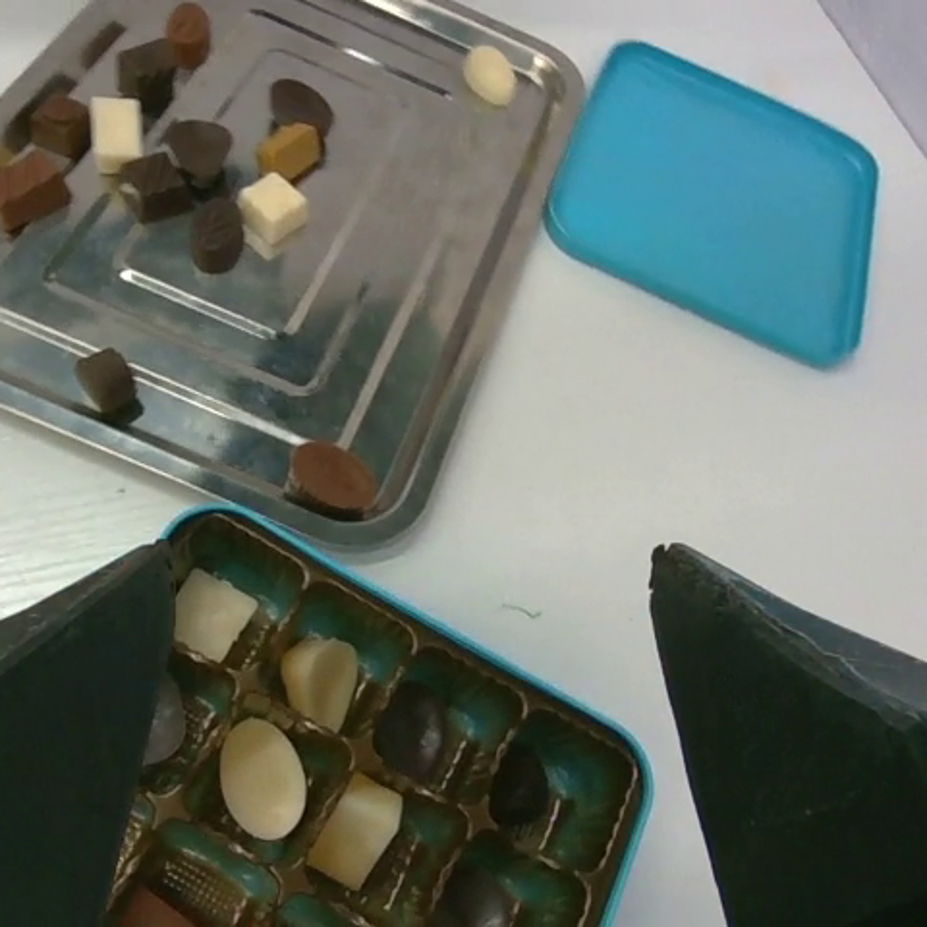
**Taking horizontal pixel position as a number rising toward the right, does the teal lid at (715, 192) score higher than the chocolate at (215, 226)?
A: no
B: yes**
B

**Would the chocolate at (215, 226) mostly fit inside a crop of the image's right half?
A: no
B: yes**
A

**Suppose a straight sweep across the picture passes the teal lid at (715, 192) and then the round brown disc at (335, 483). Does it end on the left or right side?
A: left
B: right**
A

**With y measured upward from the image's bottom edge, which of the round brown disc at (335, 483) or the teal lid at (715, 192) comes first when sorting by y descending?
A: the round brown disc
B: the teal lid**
B

